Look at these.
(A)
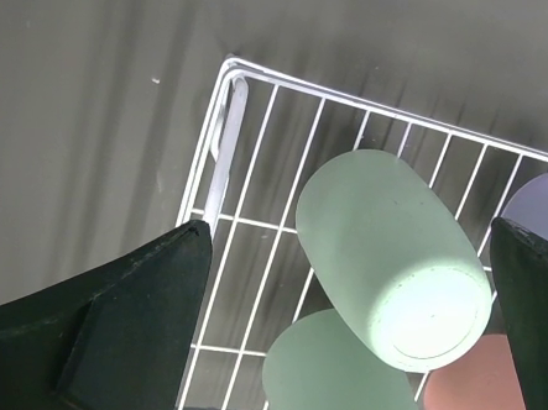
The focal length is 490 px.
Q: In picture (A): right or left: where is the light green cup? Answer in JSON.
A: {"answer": "right"}
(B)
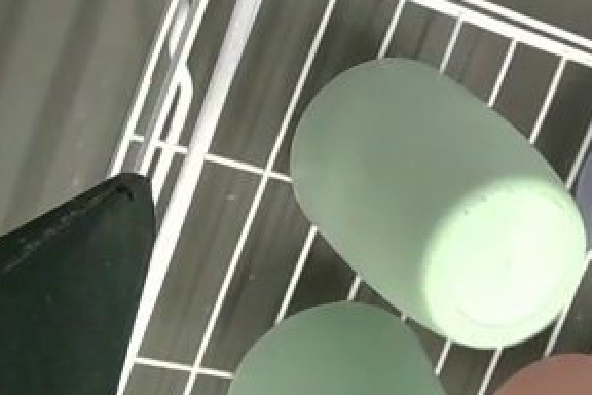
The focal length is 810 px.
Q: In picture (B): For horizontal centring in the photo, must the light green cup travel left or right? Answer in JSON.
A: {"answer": "left"}
